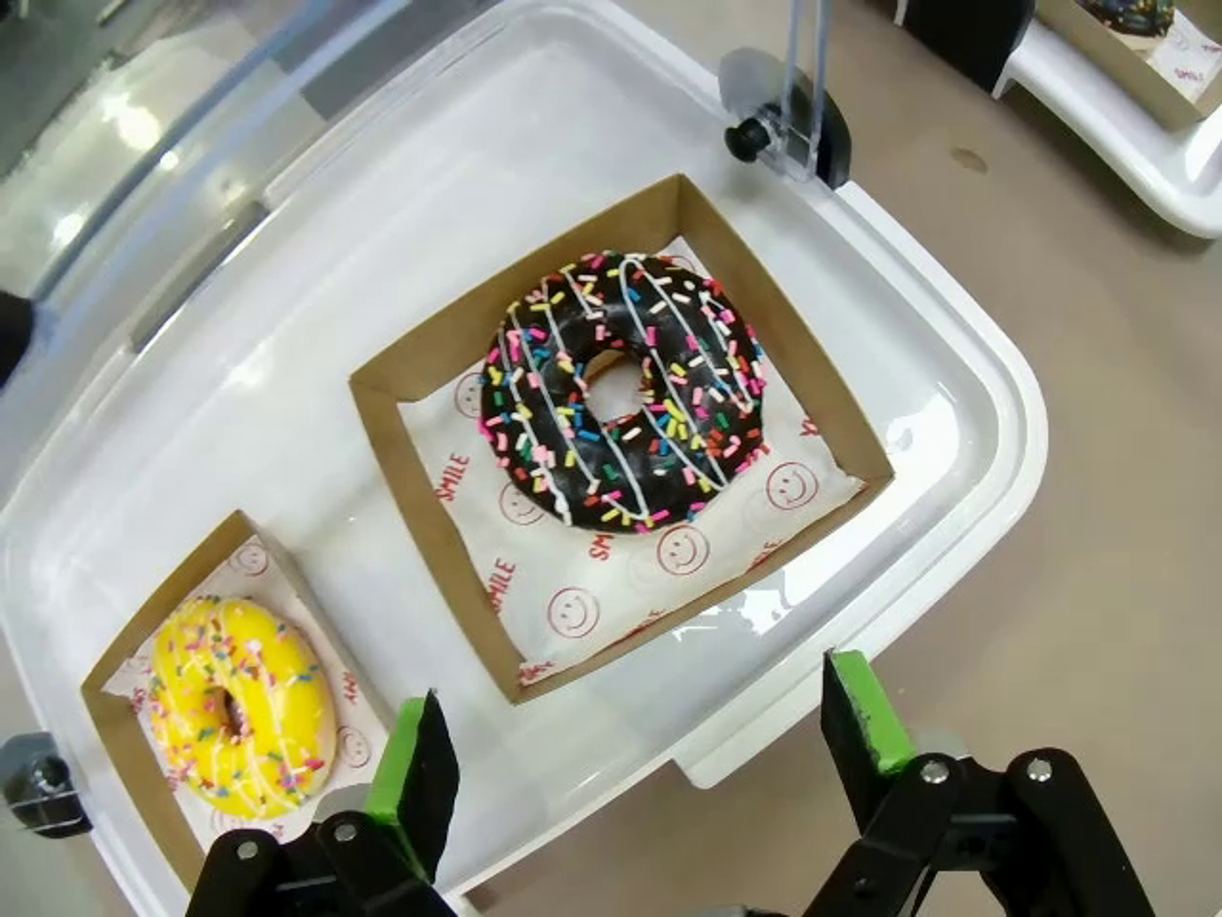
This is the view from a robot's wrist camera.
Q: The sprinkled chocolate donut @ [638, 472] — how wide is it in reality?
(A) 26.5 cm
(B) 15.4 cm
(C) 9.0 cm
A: (C)
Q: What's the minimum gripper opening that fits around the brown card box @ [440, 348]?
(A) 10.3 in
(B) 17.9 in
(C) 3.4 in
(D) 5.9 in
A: (D)
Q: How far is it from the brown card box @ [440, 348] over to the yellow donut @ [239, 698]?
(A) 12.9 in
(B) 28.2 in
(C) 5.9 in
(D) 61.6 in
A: (C)
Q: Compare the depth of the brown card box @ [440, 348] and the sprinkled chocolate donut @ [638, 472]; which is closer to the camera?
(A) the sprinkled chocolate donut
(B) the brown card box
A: (A)
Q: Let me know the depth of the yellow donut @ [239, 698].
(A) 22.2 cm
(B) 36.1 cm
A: (A)
